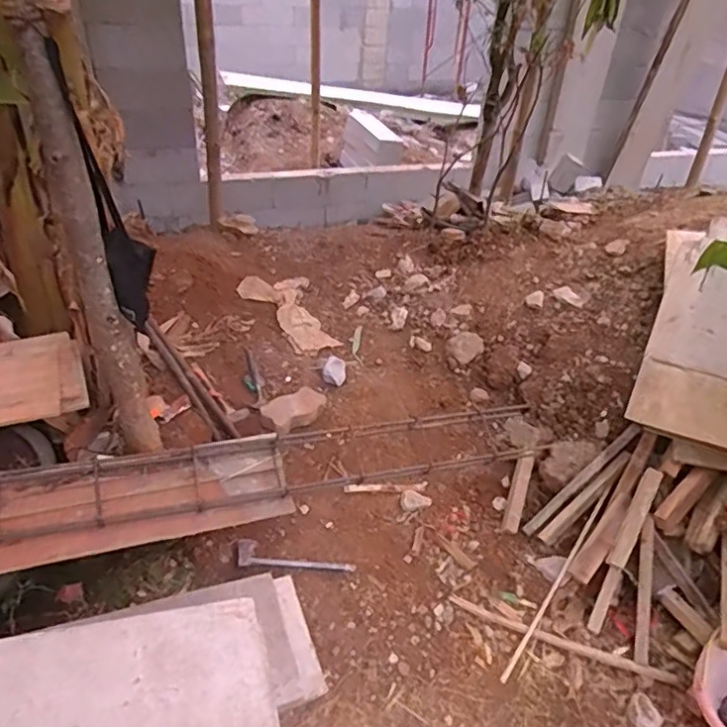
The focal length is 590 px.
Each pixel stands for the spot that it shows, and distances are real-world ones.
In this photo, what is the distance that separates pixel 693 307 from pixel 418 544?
1186 mm

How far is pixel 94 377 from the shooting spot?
5.585 feet

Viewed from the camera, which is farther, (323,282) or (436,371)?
(323,282)

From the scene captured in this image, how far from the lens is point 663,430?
69.91 inches

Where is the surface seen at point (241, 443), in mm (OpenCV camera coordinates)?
(-310, 202, 1489)

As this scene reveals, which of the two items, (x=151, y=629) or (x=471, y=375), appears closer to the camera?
(x=151, y=629)

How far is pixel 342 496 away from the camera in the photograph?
183.7 centimetres

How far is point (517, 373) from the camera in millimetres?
2149

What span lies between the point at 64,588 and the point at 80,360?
0.631 m

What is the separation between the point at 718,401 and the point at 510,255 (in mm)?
1123

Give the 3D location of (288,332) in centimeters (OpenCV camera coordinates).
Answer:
(-29.6, -12.4, 232.4)

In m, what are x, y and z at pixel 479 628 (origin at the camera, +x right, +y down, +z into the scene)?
(0.321, 0.731, 1.619)

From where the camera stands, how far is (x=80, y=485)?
4.436 ft

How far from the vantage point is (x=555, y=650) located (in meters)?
1.578

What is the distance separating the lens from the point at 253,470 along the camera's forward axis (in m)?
1.462

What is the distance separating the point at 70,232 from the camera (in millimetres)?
1292

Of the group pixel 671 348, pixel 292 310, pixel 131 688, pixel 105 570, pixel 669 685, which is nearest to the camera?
pixel 131 688

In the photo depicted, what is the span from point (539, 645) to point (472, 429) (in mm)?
712

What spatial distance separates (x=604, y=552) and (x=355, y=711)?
81.5cm

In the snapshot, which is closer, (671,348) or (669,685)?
(669,685)

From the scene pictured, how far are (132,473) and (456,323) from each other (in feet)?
4.616

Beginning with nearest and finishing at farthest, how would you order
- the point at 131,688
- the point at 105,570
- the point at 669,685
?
the point at 131,688
the point at 669,685
the point at 105,570

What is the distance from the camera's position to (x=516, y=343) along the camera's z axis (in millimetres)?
2223
